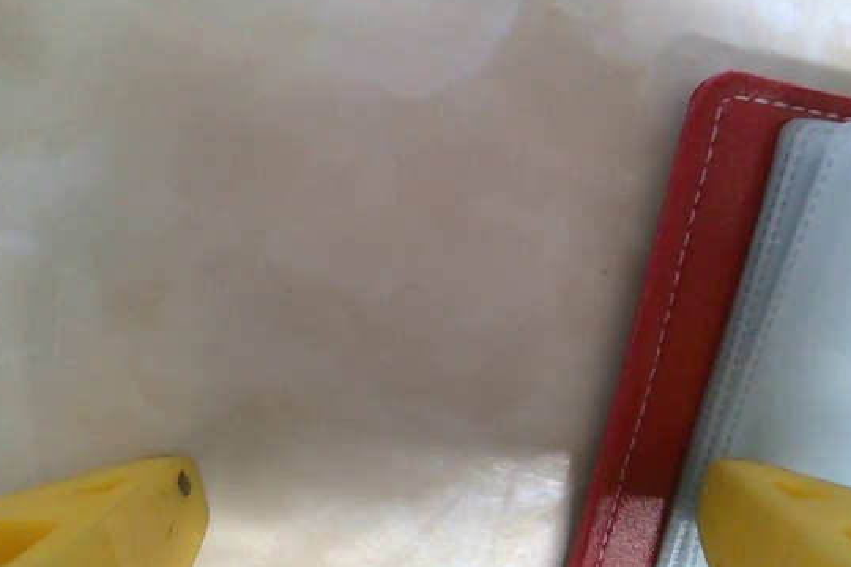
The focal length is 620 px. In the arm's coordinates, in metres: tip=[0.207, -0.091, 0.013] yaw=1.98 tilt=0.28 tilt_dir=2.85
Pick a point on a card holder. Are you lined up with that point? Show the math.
Card holder: pixel (836, 385)
Going straight down, the gripper lands at: (444, 468)
Gap right in the picture ≈ 0.058 m
Gap up in the picture ≈ 0.015 m
Picture right, in the arm's axes = (cos(yaw), sin(yaw)) = (cos(1.98), sin(1.98)) = (-0.398, 0.917)
Picture up, in the arm's axes = (-sin(yaw), cos(yaw)) = (-0.917, -0.398)
Move = gap right * picture right + gap up * picture up = 0.058 * (-0.398, 0.917) + 0.015 * (-0.917, -0.398) = (-0.037, 0.047) m
Target = tip + move = (0.207, -0.091) + (-0.037, 0.047) = (0.170, -0.044) m
Length of the move = sqrt((-0.037)^2 + 0.047^2) = 0.060 m
Lined up (within 0.02 m)? 0.060 >= 0.02, so no
